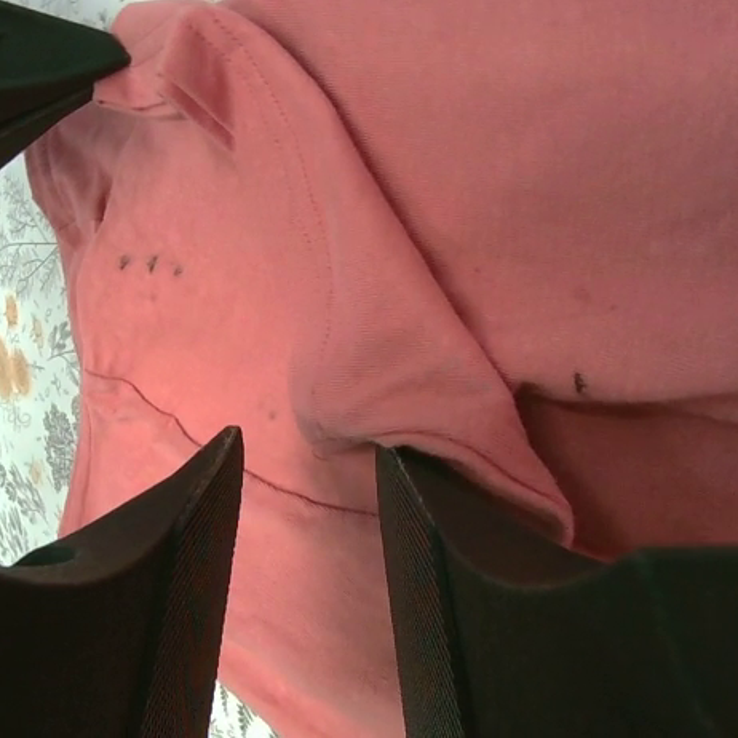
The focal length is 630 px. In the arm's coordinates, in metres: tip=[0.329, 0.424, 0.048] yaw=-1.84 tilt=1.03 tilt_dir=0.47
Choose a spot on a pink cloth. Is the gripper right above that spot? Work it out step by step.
Pink cloth: at (489, 219)
Where the gripper would land: (321, 438)
Gap right in the picture ≈ 0.029 m
Gap up in the picture ≈ 0.052 m
Picture right, in the arm's axes = (cos(yaw), sin(yaw)) = (cos(-1.84), sin(-1.84)) = (-0.266, -0.964)
Picture up, in the arm's axes = (-sin(yaw), cos(yaw)) = (0.964, -0.266)
Move = gap right × picture right + gap up × picture up = 0.029 × (-0.266, -0.964) + 0.052 × (0.964, -0.266) = (0.042, -0.042) m
Goal = tip + move = (0.329, 0.424) + (0.042, -0.042) = (0.371, 0.382) m
Length of the move = √(0.042² + (-0.042)²) = 0.059 m
Lined up (within 0.02 m)? 0.059 ≥ 0.02, so no
